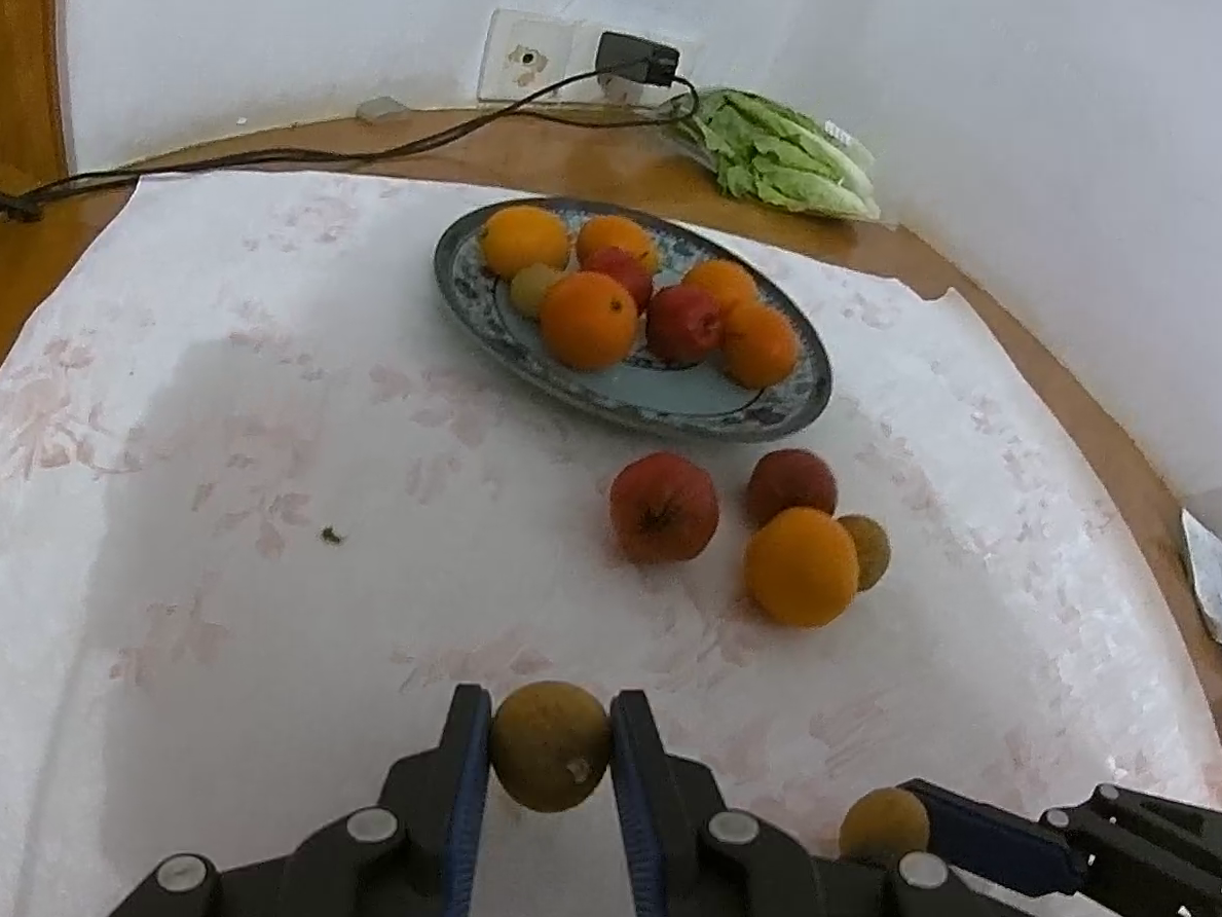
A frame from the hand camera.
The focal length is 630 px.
Not the length, the width: how wide is the red fruit at 663,503, in cm? approx. 3.0 cm
Give the 3D distance separating the blue patterned plate at 646,396 and the red apple at 623,266. Use cm. approx. 5.5 cm
the depth at the blue patterned plate at 646,396, in cm? approx. 22.6 cm
